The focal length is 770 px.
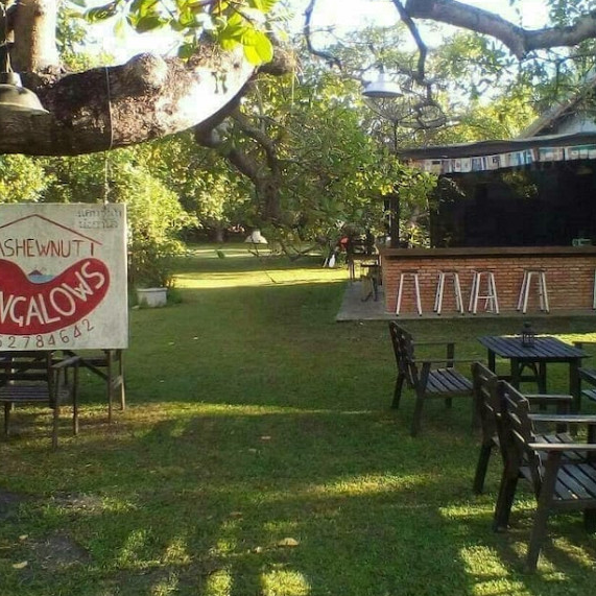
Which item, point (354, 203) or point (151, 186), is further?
point (151, 186)

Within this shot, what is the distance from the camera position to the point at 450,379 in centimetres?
673

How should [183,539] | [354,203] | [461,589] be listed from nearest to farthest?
[461,589] → [183,539] → [354,203]

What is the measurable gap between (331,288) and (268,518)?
55.6 ft

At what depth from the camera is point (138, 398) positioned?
324 inches

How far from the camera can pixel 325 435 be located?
21.2 ft

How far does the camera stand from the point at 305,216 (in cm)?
807

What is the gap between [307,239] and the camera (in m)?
8.60

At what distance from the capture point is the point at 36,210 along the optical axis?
6378 mm

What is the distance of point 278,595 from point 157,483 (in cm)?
191

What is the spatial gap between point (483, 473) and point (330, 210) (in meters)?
3.67

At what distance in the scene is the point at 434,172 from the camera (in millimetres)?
14241

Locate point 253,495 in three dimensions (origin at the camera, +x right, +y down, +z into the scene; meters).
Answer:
(-0.29, 1.29, 5.04)

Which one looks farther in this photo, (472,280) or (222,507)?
(472,280)

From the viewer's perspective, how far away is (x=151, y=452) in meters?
6.12

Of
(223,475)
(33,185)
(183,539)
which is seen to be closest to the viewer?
(183,539)

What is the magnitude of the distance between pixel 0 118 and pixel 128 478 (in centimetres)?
286

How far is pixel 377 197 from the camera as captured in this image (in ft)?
29.3

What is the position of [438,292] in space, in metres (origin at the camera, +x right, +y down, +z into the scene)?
(2.50, -0.09, 13.55)

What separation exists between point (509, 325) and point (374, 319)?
233cm

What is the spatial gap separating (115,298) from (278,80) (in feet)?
12.4

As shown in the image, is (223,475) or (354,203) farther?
(354,203)

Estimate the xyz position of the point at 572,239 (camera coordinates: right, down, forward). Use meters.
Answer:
(6.65, -1.42, 18.41)
